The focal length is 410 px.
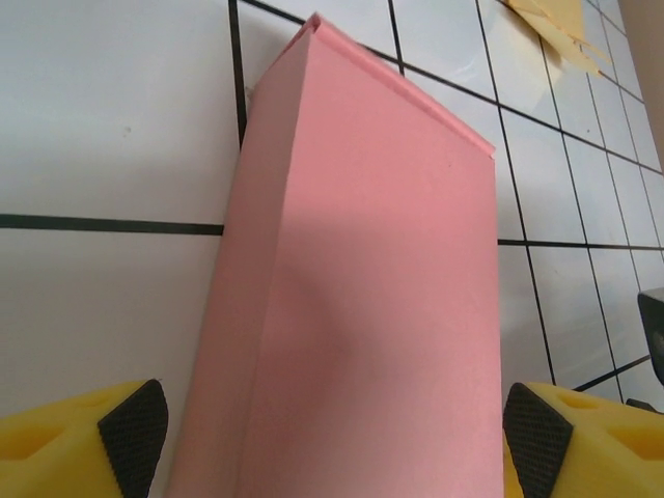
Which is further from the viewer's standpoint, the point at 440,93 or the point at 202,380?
the point at 440,93

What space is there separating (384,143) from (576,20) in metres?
0.41

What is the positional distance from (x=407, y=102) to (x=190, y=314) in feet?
0.35

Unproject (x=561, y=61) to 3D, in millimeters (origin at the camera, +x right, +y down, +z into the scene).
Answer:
(219, -179, 384)

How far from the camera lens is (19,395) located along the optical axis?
10.1 centimetres

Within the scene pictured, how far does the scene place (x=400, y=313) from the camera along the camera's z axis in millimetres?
129

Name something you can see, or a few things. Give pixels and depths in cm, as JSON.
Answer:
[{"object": "smooth pink folded paper box", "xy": [374, 291], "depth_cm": 12.4}]

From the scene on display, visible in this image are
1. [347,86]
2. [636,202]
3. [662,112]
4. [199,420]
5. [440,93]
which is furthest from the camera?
[662,112]

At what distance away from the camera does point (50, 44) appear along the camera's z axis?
121mm

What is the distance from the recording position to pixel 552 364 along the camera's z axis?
25.9cm

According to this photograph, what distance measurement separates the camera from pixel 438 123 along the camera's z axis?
0.16 meters

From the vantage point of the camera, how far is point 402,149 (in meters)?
0.14

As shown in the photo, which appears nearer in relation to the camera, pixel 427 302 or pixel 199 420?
pixel 199 420

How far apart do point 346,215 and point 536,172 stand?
0.776 ft

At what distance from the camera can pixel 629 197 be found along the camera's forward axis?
1.387 ft

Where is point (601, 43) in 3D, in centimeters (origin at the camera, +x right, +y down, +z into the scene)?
(31.9, -24.5, 47.7)

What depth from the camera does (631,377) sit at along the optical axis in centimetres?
32.9

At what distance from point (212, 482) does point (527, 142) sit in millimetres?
303
